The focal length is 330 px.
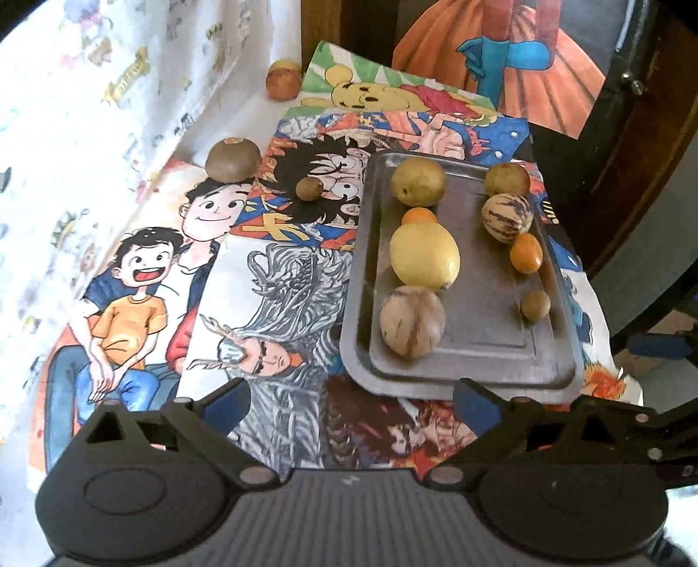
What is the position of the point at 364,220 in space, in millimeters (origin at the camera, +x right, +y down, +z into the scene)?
(12, -77, 290)

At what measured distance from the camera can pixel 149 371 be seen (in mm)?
210

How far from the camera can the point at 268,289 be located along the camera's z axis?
0.252 meters

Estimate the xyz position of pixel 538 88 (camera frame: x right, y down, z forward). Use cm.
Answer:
(49.7, -57.5, 61.1)

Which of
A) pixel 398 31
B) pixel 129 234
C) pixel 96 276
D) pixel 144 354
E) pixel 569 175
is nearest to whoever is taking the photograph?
pixel 144 354

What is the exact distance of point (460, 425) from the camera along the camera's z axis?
20.7cm

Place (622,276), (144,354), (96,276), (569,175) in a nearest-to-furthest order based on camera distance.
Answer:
(144,354), (96,276), (622,276), (569,175)

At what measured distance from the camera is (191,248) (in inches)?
11.02

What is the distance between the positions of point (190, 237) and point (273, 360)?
16.1cm

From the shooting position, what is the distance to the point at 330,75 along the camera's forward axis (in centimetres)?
49.0

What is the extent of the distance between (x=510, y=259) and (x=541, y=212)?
0.373 feet

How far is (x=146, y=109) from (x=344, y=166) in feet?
0.765

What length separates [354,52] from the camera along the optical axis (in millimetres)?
622

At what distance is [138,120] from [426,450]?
0.362 metres

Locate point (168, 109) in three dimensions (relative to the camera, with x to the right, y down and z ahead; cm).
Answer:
(-19.7, -21.0, 26.0)

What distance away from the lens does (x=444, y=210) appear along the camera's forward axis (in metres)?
0.324

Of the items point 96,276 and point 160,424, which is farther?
point 96,276

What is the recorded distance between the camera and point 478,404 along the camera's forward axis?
10.8 centimetres

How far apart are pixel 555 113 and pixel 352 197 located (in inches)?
30.96

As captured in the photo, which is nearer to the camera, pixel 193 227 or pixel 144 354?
pixel 144 354

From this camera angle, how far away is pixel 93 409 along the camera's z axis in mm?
181

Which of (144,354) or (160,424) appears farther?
(144,354)
